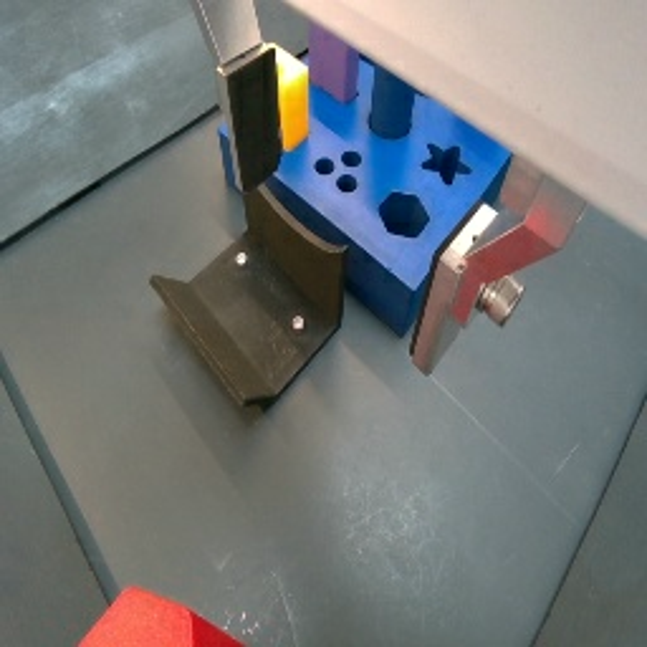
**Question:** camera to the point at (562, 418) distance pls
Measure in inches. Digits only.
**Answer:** 12.1

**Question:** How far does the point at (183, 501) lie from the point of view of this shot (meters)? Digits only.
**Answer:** 0.278

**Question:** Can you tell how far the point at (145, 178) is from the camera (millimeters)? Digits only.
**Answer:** 424

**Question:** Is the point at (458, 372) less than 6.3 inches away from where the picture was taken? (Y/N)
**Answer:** N.

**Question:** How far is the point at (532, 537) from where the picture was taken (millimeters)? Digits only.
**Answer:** 270

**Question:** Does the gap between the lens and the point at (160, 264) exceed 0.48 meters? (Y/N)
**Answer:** N.

